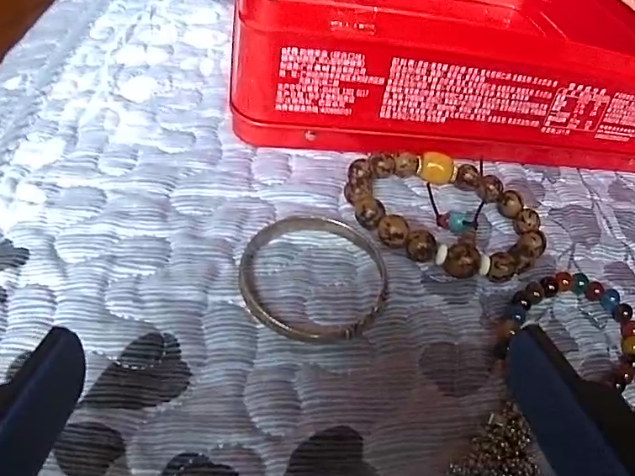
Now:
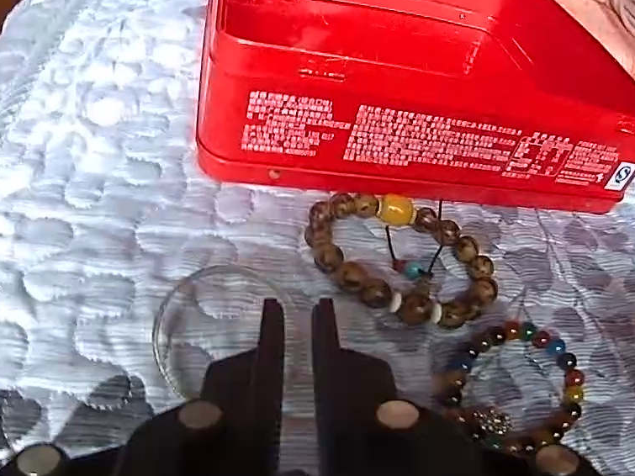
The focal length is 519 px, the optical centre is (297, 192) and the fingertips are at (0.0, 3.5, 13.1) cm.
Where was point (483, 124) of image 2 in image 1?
[518, 76]
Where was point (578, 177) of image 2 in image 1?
[617, 133]
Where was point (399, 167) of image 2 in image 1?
[437, 124]
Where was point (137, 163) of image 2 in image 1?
[171, 133]
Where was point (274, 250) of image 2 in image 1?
[314, 208]
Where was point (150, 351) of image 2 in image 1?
[185, 308]
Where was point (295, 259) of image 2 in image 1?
[336, 216]
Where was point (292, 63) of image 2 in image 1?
[322, 16]
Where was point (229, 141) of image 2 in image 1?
[263, 102]
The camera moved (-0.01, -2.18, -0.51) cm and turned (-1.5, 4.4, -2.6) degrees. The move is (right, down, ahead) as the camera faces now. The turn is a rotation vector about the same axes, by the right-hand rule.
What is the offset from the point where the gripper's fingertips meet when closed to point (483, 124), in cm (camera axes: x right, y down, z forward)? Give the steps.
In image 1: (518, 76)
Lens distortion: too large to triangulate
Depth ≈ 21.4 cm
Right of the camera ≈ 8.0 cm
Down from the camera ≈ -2.9 cm
Offset = (right, down, depth) - fingertips = (8.0, -2.9, 21.4) - (0.0, 3.5, 13.1) = (8.0, -6.4, 8.3) cm
Between the fingers? no
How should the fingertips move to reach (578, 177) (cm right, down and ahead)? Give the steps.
In image 1: (617, 133)
Lens distortion: too large to triangulate
Depth ≈ 24.6 cm
Right of the camera ≈ 14.8 cm
Down from the camera ≈ -0.8 cm
Offset = (right, down, depth) - fingertips = (14.8, -0.8, 24.6) - (0.0, 3.5, 13.1) = (14.8, -4.3, 11.5) cm
Between the fingers? no
